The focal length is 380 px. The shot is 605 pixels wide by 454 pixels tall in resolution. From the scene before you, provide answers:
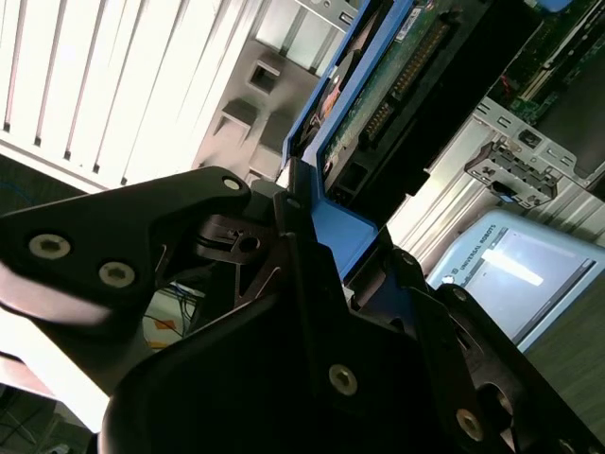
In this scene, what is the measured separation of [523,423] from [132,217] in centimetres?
10.4

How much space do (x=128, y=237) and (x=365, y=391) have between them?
5.5 centimetres

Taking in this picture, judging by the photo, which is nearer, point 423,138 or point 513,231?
point 423,138

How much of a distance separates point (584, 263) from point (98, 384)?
64.9cm

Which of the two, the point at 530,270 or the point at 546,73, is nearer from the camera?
the point at 546,73

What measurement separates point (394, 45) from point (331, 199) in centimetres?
6.1

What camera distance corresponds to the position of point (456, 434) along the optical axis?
0.067 metres

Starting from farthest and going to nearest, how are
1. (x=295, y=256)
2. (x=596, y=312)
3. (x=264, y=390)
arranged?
(x=596, y=312) → (x=295, y=256) → (x=264, y=390)

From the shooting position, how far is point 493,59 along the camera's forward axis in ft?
0.357

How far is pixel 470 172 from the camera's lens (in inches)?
14.63

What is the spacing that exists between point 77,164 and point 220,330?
0.540 m

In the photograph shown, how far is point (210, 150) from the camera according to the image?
0.489 metres

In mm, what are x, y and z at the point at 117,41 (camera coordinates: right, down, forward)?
(-214, -214, 431)

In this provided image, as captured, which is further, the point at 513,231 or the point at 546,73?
the point at 513,231

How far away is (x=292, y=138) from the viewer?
0.233 m

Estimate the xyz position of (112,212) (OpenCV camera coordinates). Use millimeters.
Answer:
(-41, -3, 80)

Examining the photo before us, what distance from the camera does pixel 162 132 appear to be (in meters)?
0.486

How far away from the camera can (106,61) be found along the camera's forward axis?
0.443 metres

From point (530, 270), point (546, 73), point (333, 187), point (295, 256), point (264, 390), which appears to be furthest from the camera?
point (530, 270)

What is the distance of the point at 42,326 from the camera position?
6.4 centimetres

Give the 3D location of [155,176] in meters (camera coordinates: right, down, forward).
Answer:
(-0.203, -0.067, 0.519)

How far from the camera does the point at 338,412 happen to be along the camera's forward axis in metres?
0.062
